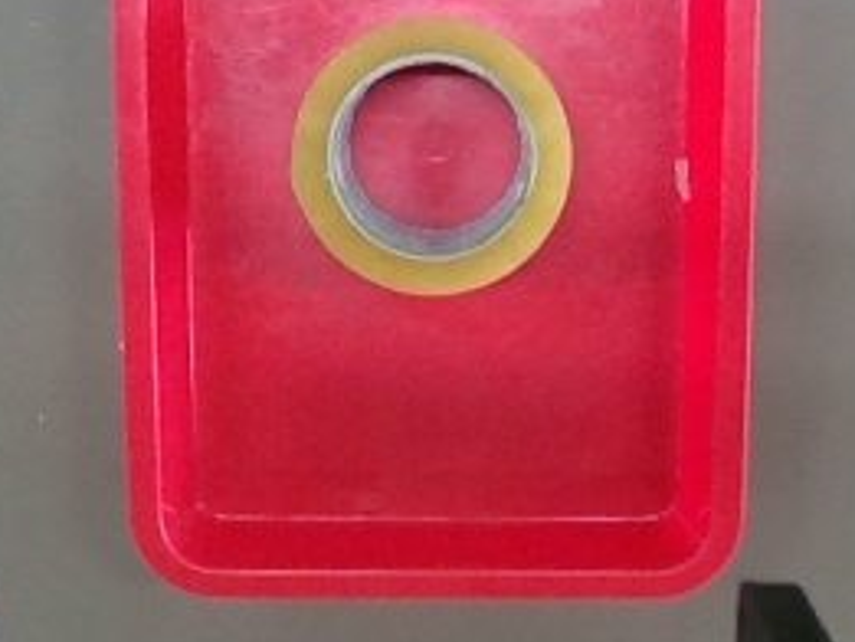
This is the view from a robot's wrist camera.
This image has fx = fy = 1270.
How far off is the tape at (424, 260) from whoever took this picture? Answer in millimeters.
510 mm
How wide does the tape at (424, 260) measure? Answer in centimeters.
11.1 cm
